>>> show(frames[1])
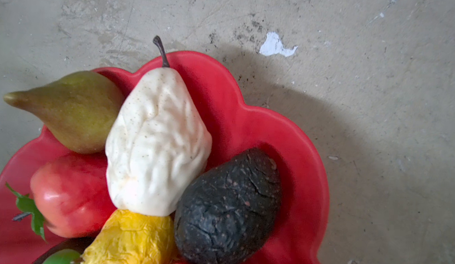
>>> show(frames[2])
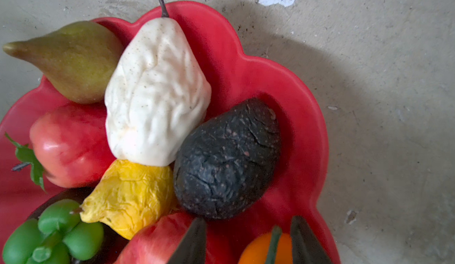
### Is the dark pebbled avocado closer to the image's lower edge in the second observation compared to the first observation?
no

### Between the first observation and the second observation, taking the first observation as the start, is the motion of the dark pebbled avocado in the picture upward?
yes

